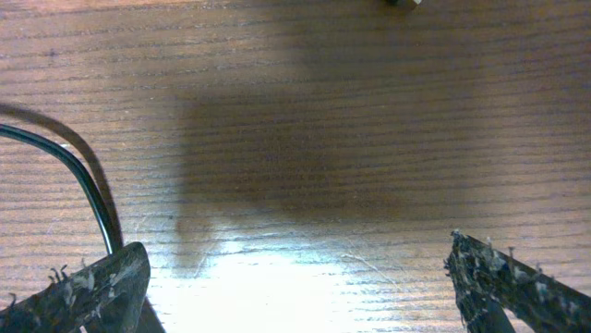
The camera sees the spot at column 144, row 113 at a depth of 12 centimetres.
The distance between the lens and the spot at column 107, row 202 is 12 centimetres.
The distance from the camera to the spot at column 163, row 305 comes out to 12 centimetres.
